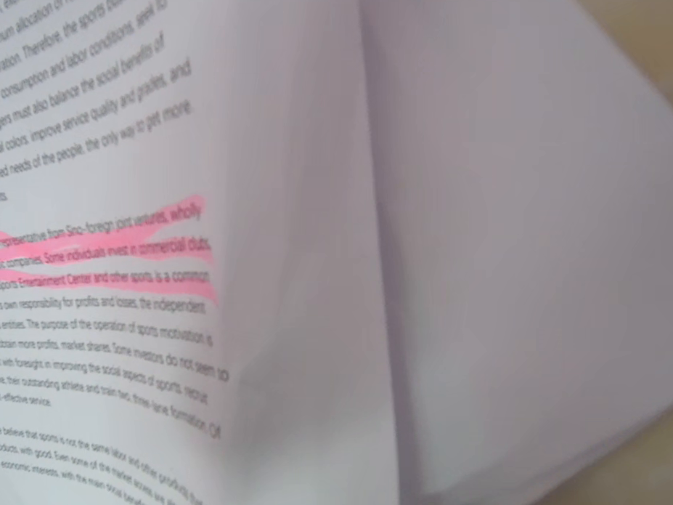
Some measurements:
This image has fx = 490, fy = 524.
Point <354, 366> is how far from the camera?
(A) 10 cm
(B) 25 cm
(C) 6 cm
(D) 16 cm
A
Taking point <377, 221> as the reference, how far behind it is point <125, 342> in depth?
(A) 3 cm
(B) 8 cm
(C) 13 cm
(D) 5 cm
A
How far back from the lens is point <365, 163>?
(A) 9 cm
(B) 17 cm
A
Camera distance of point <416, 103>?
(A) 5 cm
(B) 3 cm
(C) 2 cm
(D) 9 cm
D
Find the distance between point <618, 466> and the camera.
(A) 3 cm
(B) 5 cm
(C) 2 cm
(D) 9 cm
D
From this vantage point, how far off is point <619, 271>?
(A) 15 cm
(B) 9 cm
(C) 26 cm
B
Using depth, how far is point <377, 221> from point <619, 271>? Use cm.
4 cm
